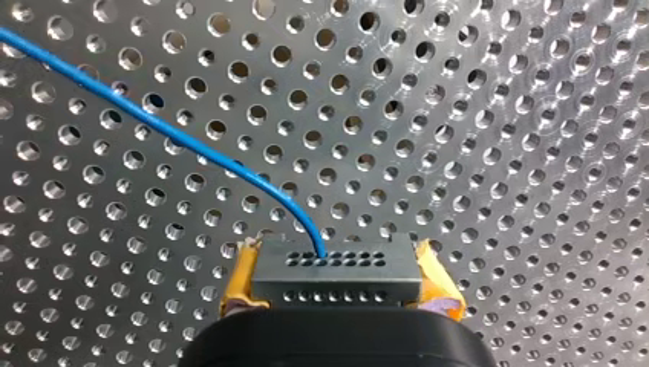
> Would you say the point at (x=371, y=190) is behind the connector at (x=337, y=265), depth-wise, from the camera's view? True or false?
True
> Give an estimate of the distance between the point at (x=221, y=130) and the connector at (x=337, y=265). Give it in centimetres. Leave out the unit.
12.3
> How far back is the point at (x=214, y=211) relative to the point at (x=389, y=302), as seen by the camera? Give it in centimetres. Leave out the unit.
12.1
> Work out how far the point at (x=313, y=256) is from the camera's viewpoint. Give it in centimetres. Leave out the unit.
12.2
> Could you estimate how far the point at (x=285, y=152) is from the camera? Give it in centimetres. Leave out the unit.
21.8
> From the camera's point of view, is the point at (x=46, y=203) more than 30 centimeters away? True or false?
False
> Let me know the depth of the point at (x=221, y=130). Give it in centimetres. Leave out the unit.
21.8
